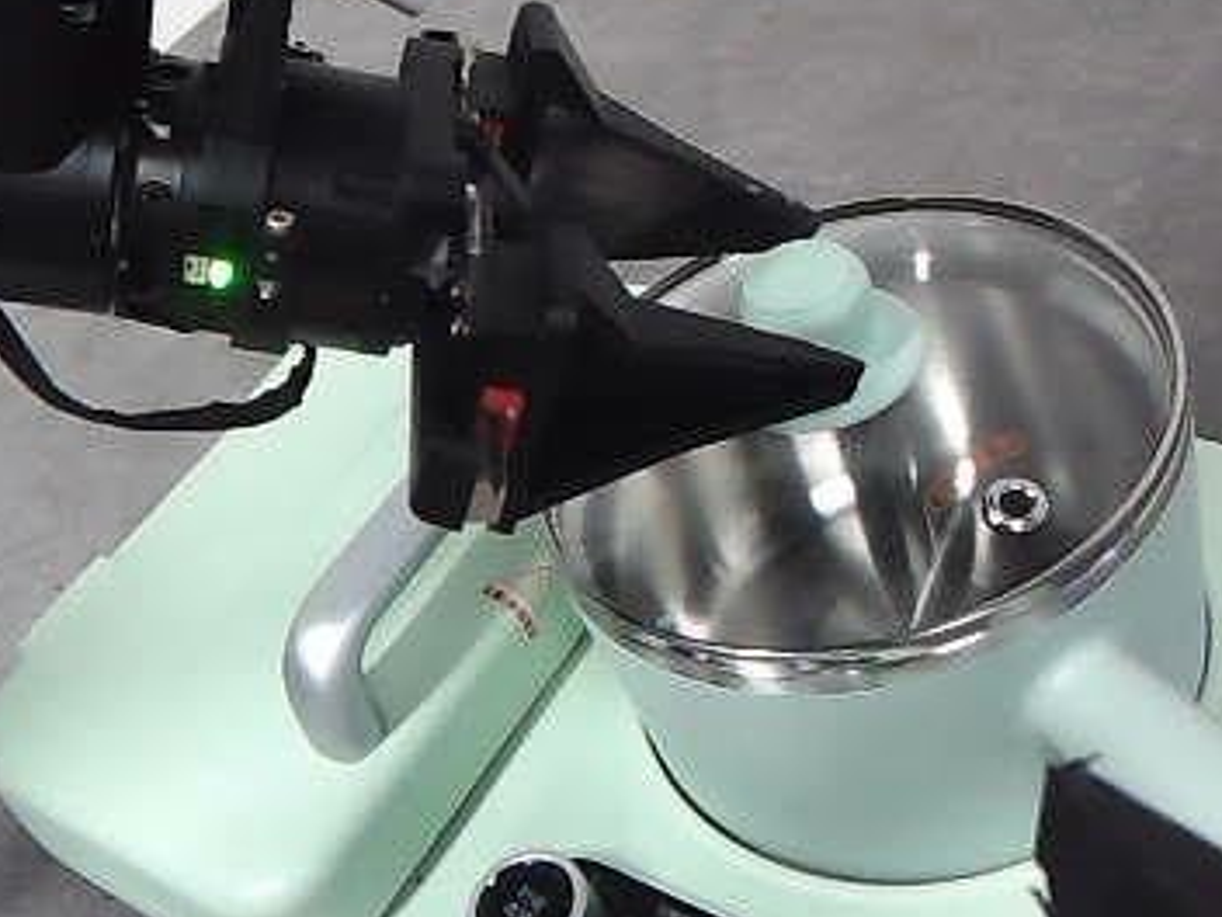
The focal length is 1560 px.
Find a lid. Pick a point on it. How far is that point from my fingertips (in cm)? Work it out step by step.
Where the fingertips would meet: pixel (516, 822), depth ≈ 12.3 cm
Lid: pixel (1025, 415), depth ≈ 37.5 cm
Forward = object depth - fingertip depth = 37.5 - 12.3 = 25.2 cm
Right of the fingertips ≈ 12.4 cm
Down from the fingertips ≈ -3.7 cm
Total distance = √(forward² + right² + down²) = √(25.2² + 12.4² + (-3.7)²) = 28.3 cm
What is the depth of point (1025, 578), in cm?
33.4
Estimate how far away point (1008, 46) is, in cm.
71.7
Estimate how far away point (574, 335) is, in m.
0.304
